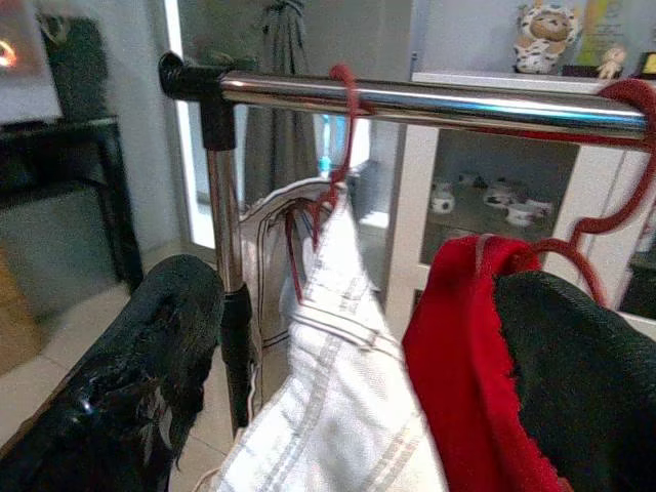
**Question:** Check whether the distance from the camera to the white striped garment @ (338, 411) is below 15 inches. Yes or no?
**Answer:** yes

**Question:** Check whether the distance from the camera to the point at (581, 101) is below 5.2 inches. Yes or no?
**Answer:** no

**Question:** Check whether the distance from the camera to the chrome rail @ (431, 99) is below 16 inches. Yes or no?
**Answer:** yes

